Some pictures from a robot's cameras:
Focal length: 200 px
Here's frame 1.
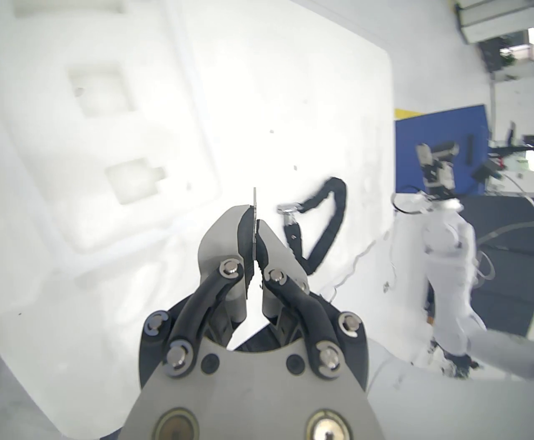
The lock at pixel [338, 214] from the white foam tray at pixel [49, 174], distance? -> 0.501 metres
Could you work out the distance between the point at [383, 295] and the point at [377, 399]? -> 2.630 metres
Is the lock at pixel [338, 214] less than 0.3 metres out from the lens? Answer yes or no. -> no
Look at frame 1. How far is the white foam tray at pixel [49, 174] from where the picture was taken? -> 0.160 metres
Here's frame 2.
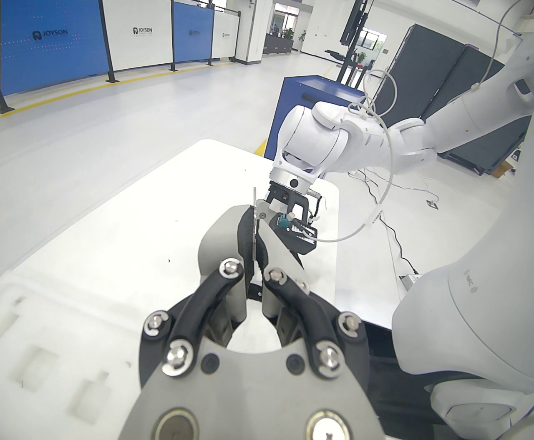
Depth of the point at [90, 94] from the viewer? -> 2.338 metres
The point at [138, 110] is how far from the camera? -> 2.273 metres
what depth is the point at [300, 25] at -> 5.434 metres
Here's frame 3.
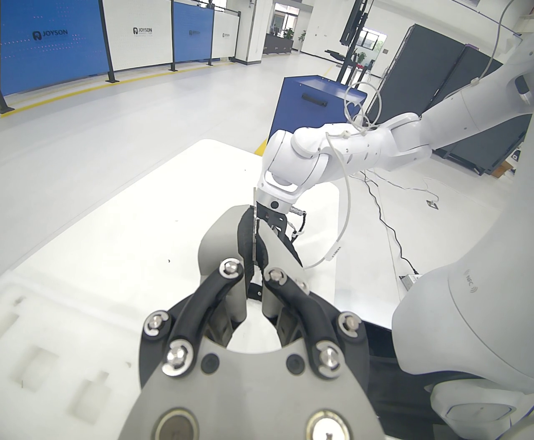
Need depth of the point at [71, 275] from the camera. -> 0.352 metres
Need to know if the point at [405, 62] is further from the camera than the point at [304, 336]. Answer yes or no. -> yes
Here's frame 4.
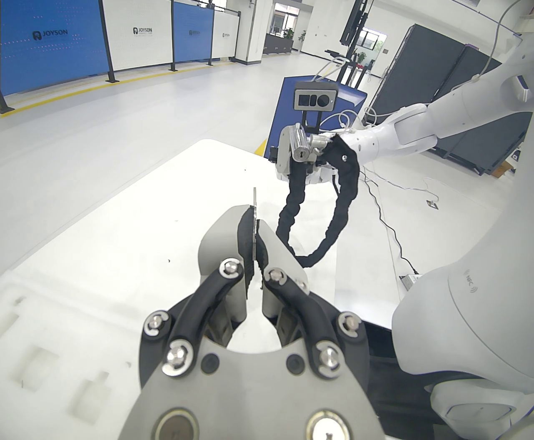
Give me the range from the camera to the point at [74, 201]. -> 1.220 metres
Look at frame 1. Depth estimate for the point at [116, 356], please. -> 0.236 metres
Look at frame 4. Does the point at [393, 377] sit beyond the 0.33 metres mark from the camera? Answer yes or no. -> yes
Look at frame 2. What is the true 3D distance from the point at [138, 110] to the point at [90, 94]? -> 0.758 metres
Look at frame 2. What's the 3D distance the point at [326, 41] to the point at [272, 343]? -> 7.700 metres
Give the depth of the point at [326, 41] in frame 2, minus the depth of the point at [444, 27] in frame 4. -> 1.505 metres
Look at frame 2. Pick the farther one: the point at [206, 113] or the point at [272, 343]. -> the point at [206, 113]
